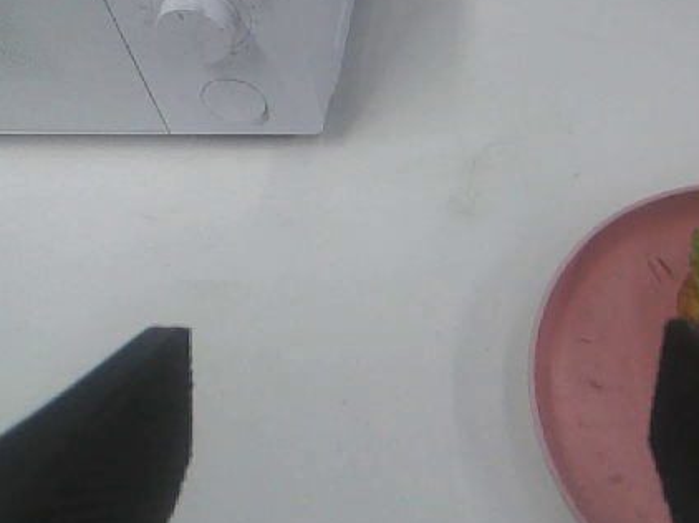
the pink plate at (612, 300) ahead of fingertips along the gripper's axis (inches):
10
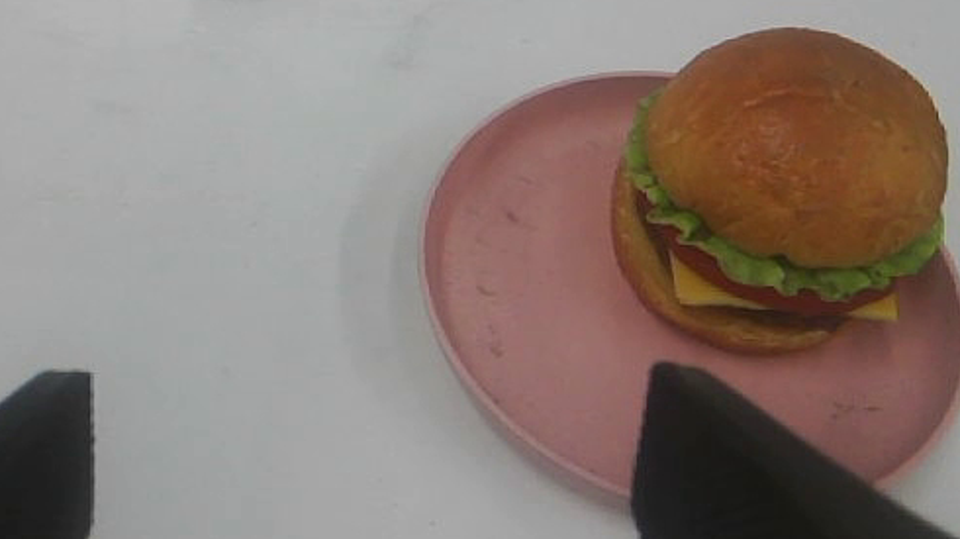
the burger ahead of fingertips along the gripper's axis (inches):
8
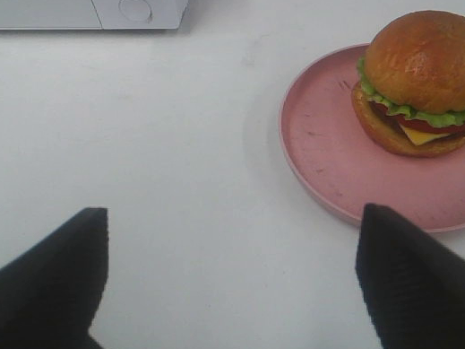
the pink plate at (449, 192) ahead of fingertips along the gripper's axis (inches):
9
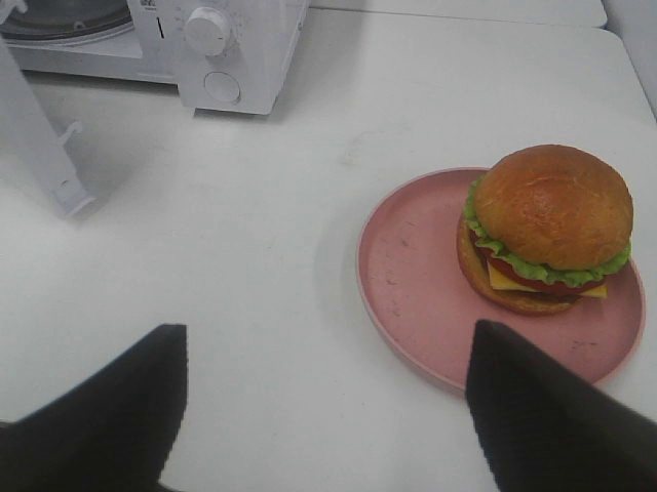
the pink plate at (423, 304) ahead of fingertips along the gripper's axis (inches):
10
